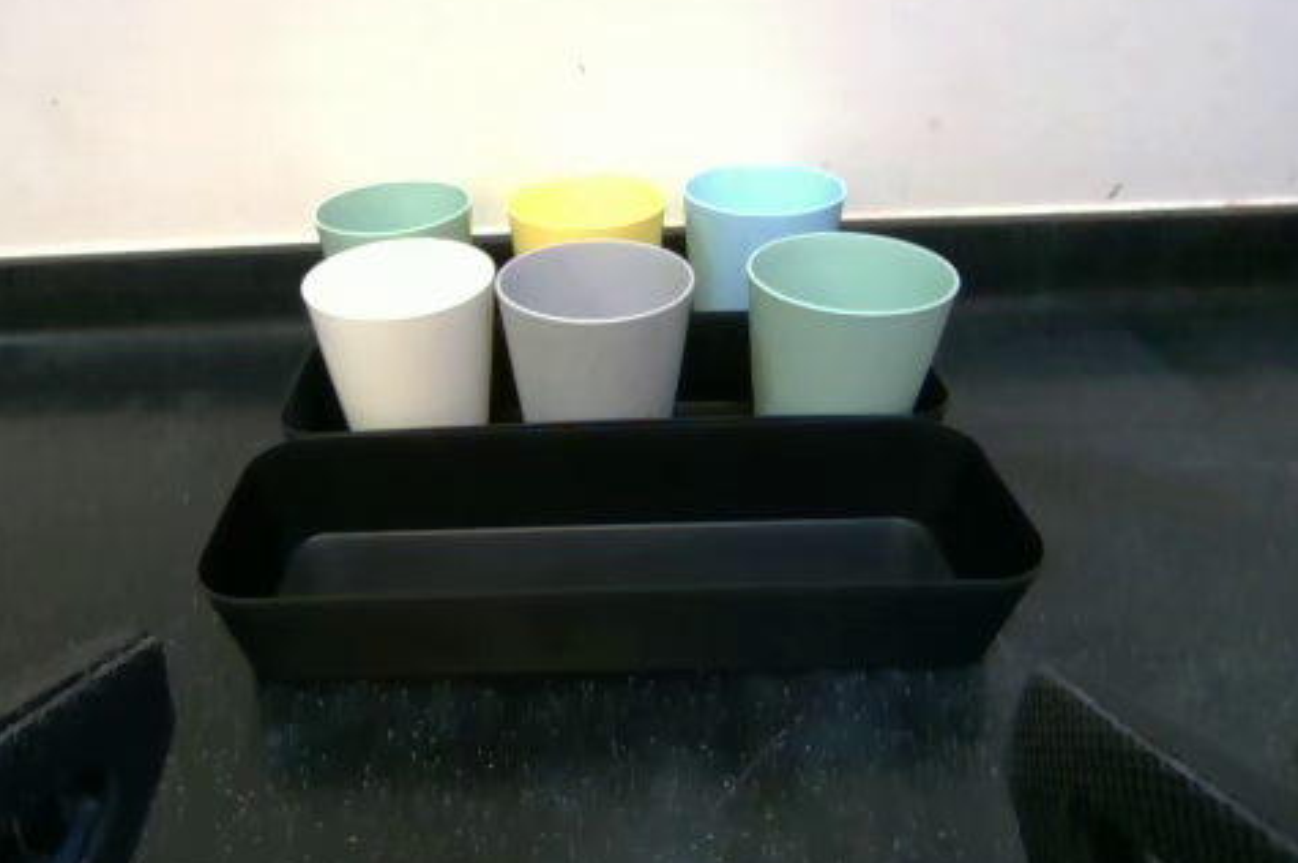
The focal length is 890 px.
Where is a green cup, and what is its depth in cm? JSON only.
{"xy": [810, 274], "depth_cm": 36.0}
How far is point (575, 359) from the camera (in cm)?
31.9
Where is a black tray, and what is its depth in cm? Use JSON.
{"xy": [796, 542], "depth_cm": 32.9}
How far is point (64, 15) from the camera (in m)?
0.435
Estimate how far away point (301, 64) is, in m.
0.444
